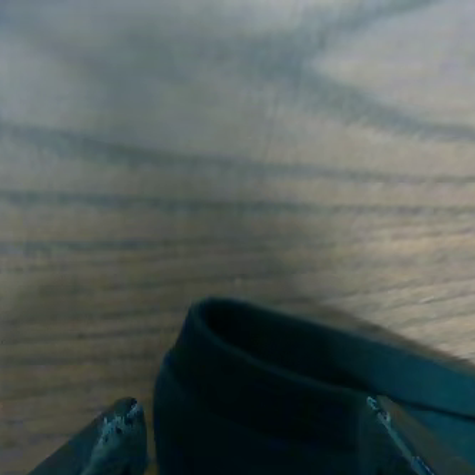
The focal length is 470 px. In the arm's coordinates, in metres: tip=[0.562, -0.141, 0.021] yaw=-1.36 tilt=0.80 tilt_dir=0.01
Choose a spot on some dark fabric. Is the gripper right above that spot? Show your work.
Dark fabric: at (274, 442)
Going straight down, the gripper lands at: (231, 419)
Error right in the picture ≈ 0.011 m
Error up in the picture ≈ -0.005 m
Picture right, in the arm's axes = (cos(yaw), sin(yaw)) = (cos(-1.36), sin(-1.36)) = (0.209, -0.978)
Picture up, in the arm's axes = (-sin(yaw), cos(yaw)) = (0.978, 0.209)
Move = error right × picture right + error up × picture up = 0.011 × (0.209, -0.978) + (-0.005) × (0.978, 0.209) = (-0.003, -0.012) m
Target = tip + move = (0.562, -0.141) + (-0.003, -0.012) = (0.559, -0.153) m
Length of the move = √((-0.003)² + (-0.012)²) = 0.012 m
Lined up (within 0.02 m)? 0.012 < 0.02, so yes
